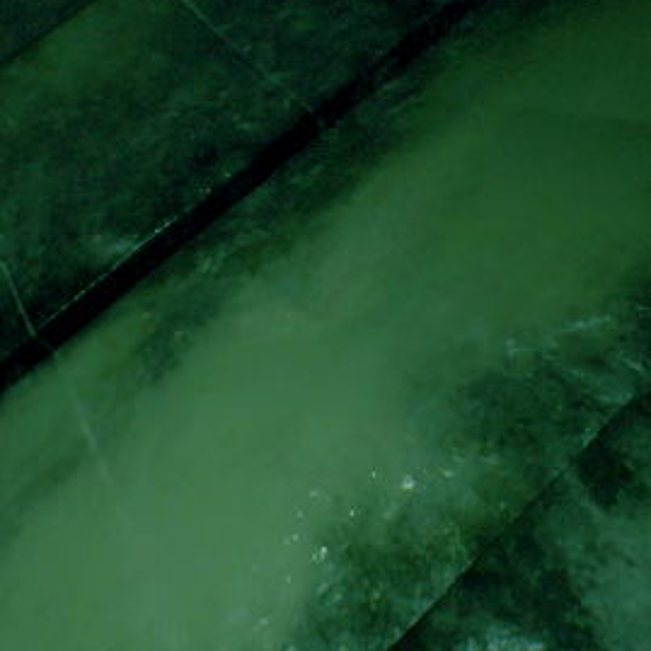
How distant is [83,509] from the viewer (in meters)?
2.47

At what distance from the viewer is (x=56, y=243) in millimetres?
3054

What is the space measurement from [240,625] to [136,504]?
52cm

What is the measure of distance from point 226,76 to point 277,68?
24 cm

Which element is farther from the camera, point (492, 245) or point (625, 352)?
point (492, 245)

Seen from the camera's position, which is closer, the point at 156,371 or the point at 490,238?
the point at 490,238

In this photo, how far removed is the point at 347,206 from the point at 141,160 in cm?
96

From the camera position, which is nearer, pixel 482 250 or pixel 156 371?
pixel 482 250

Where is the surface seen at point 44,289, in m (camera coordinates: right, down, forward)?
(-1.01, -0.16, 2.94)

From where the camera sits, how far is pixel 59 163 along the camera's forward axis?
3272 mm

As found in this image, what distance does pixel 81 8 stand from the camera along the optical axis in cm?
347

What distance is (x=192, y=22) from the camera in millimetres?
3349

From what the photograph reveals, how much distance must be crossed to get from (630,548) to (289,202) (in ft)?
5.49

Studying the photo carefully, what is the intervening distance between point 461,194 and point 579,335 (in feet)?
2.18

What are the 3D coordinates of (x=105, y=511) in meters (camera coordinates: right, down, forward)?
(-0.61, 0.49, 2.43)

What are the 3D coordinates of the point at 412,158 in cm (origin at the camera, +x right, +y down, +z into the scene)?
(31, -59, 265)

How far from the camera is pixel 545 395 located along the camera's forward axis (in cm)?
197

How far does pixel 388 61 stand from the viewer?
114 inches

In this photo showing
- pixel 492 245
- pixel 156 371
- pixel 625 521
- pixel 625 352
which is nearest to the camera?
pixel 625 521

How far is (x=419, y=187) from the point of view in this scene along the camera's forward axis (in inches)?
101

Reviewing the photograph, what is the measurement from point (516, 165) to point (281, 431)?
3.56 ft

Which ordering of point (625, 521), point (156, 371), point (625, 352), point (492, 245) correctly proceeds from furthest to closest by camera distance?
point (156, 371) > point (492, 245) > point (625, 352) > point (625, 521)

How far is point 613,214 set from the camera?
7.06ft
